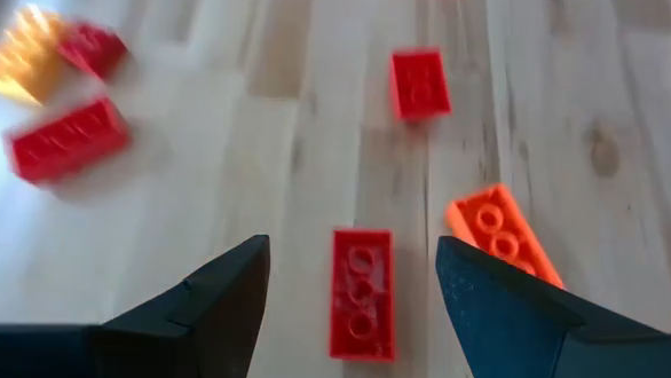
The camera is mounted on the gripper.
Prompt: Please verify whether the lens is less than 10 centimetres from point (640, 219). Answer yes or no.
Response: No.

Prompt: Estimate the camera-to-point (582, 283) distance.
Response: 21.0 centimetres.

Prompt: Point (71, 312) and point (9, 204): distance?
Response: 9.0 centimetres.

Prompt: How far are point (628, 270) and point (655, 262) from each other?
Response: 1.7 centimetres.

